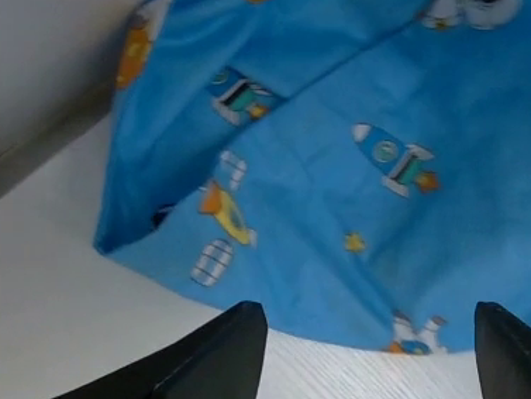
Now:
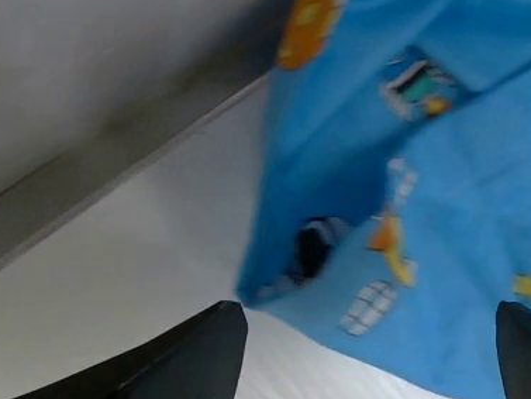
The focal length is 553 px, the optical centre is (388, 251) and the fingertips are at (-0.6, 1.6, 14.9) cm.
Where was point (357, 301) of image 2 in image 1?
[203, 256]
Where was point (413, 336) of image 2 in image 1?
[259, 285]
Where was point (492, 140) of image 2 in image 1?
[305, 132]
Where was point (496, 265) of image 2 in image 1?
[327, 229]
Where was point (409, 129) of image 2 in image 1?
[237, 130]
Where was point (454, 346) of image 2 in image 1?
[299, 293]
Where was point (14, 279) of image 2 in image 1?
out of view
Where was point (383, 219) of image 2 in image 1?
[210, 190]
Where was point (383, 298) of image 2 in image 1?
[224, 253]
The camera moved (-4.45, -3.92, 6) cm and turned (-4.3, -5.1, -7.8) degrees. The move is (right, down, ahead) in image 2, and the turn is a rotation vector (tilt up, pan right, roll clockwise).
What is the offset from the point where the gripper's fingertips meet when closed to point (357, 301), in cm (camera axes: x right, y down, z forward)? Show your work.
Match in image 1: (203, 256)
Lens distortion: small
Without the rotation = (203, 256) rotated by (4.3, 5.1, 7.8) degrees = (259, 194)
Parallax in y = 194 − 301 = -107 px
Pixels from centre = 194 − 251 = -57 px
Depth = (focal length × move down − pixels from centre × move ahead) / parallax = (553 × (-3.92) − (-57) × 6) / (-107) = (-2167.76 − (-342)) / (-107) = -1825.76 / (-107) = 17.1 cm
Right of the camera = (x − centre x) × depth / focal length = (357 − 388) × 17.1 / 553 = -1.0 cm
Down from the camera = (y − centre y) × depth / focal length = (301 − 251) × 17.1 / 553 = 1.5 cm
From the fingertips = (right, down, depth) − fingertips = (-1.0, 1.5, 17.1) − (-0.6, 1.6, 14.9) = (-0.4, -0.1, 2.2) cm
Between the fingers? maybe
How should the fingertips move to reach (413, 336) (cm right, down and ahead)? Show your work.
Match in image 1: (259, 285)
Lens distortion: small
Without the rotation = (259, 285) rotated by (4.3, 5.1, 7.8) degrees = (309, 229)
Parallax in y = 229 − 336 = -107 px
Pixels from centre = 229 − 251 = -22 px
Depth = (focal length × move down − pixels from centre × move ahead) / parallax = (553 × (-3.92) − (-22) × 6) / (-107) = (-2167.76 − (-132)) / (-107) = -2035.76 / (-107) = 19.0 cm
Right of the camera = (x − centre x) × depth / focal length = (413 − 388) × 19.0 / 553 = 0.9 cm
Down from the camera = (y − centre y) × depth / focal length = (336 − 251) × 19.0 / 553 = 2.9 cm
From the fingertips = (right, down, depth) − fingertips = (0.9, 2.9, 19.0) − (-0.6, 1.6, 14.9) = (1.5, 1.3, 4.1) cm
Between the fingers? no
